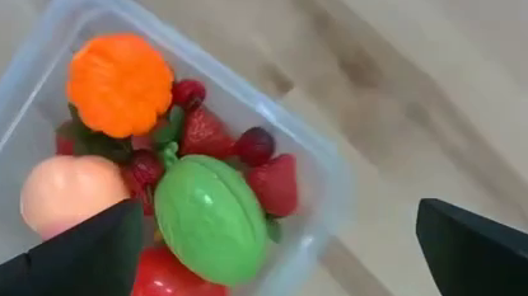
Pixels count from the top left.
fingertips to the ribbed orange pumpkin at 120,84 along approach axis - 101mm
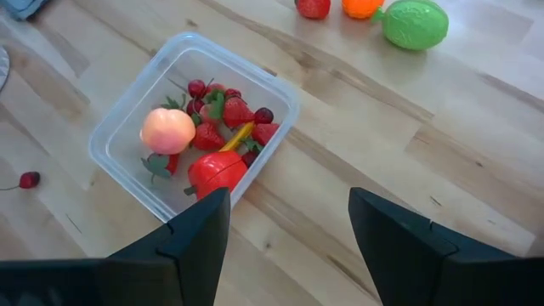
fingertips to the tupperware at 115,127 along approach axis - 188mm
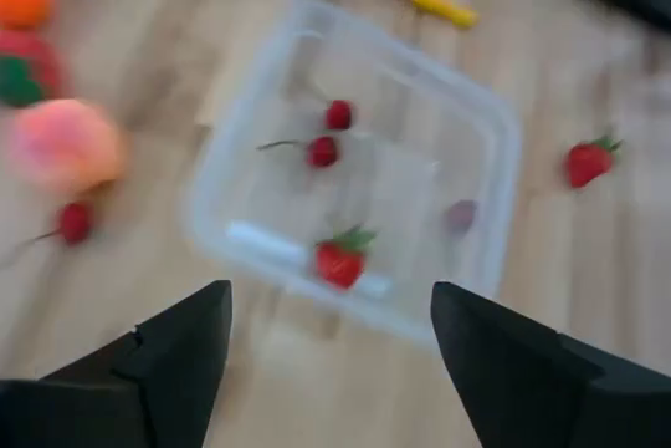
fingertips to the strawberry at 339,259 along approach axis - 138mm
